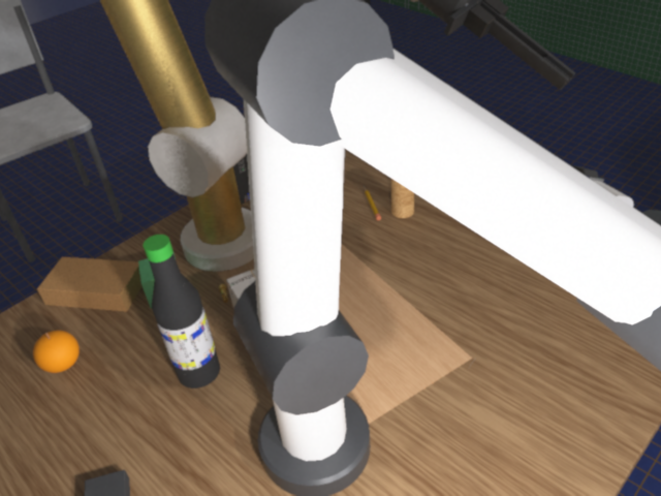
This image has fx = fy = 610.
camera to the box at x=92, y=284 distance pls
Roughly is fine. 37 inches
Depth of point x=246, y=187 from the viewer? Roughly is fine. 44 inches
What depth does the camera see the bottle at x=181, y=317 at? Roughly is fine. 29 inches
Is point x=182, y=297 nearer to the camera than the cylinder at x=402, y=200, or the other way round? Point x=182, y=297
